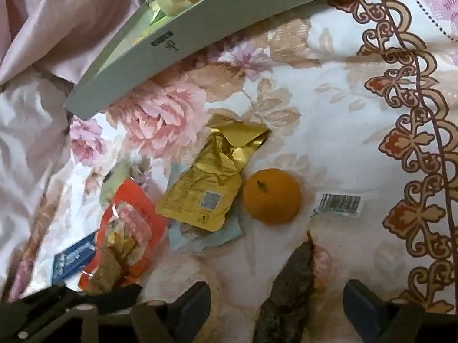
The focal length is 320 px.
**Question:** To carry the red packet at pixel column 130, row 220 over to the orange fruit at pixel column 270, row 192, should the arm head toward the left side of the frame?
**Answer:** no

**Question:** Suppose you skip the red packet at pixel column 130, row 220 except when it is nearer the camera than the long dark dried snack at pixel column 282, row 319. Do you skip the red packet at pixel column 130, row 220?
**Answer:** yes

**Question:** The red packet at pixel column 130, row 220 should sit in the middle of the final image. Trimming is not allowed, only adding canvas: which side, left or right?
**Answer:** left

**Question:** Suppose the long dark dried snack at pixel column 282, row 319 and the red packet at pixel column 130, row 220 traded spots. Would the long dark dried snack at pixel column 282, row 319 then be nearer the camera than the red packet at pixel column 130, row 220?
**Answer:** no

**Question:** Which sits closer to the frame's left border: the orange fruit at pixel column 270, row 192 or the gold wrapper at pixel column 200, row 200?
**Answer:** the gold wrapper

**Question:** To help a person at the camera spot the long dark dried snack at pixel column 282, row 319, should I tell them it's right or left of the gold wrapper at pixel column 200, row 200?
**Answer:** right

